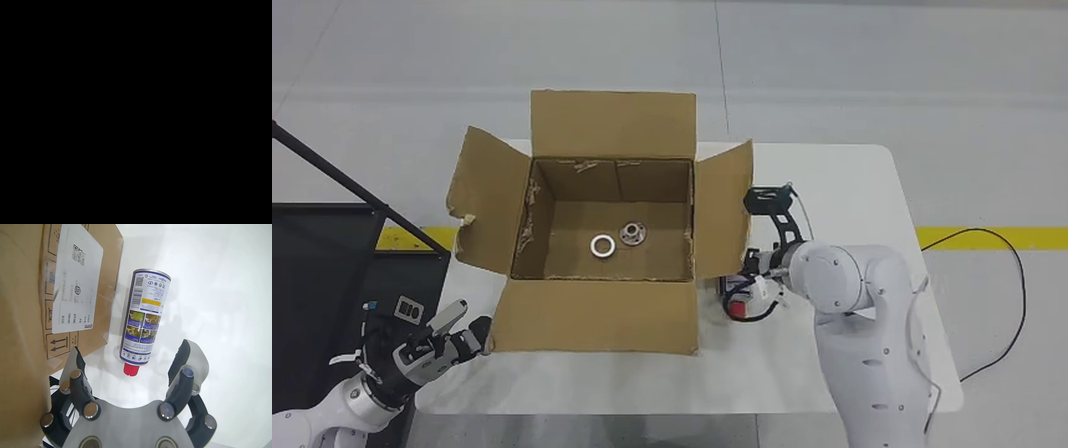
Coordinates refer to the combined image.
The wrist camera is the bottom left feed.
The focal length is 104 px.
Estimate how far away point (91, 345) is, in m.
0.201
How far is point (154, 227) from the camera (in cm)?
18.3
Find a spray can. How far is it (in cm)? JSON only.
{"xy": [144, 317], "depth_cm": 16.7}
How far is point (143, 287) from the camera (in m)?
0.154
